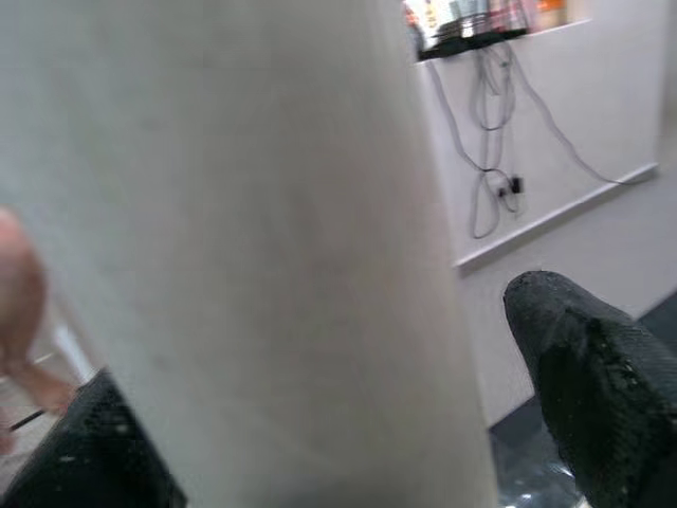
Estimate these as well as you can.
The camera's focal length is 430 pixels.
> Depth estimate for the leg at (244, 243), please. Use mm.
49
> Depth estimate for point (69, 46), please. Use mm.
62
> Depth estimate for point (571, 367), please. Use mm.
70
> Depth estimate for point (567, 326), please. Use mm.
74
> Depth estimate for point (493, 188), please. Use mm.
1452
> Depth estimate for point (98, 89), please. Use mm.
50
